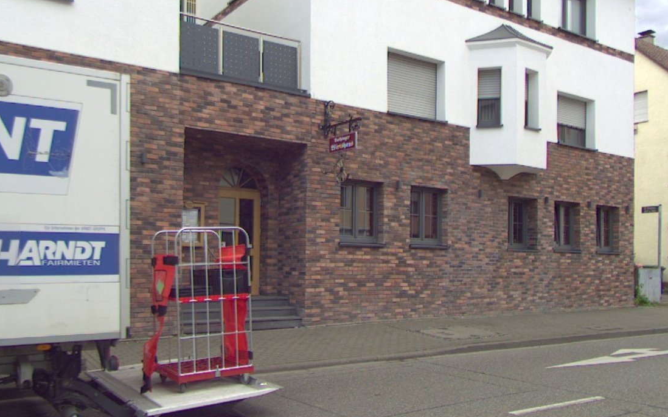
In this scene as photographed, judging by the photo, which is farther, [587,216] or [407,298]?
[587,216]

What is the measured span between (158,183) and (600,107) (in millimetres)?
13548

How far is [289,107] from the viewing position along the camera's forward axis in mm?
11462

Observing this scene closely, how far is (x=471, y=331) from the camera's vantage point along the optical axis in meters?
11.4

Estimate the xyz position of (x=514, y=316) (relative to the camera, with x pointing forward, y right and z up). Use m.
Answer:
(13.73, 3.97, -2.32)

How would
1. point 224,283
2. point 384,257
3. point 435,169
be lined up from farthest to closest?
point 435,169 > point 384,257 > point 224,283

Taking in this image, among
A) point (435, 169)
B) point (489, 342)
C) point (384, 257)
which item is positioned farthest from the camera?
point (435, 169)

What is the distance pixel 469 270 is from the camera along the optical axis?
14476mm

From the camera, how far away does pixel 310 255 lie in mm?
11668

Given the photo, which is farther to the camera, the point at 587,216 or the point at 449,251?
the point at 587,216

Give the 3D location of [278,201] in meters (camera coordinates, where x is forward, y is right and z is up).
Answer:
(12.23, -1.15, 0.13)

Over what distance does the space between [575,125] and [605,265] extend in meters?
3.89

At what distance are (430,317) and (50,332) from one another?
365 inches

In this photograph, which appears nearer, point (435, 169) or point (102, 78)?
point (102, 78)

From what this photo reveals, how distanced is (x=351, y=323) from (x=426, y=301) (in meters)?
2.79

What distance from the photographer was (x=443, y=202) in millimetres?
14030

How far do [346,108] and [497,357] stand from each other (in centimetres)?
568

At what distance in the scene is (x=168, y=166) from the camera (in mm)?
9869

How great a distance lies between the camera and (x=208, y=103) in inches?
409

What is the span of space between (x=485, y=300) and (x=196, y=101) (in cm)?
844

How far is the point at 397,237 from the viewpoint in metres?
13.0

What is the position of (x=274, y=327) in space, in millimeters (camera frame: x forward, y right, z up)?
(10551, -1072, -2050)

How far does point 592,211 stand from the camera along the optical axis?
1818 cm
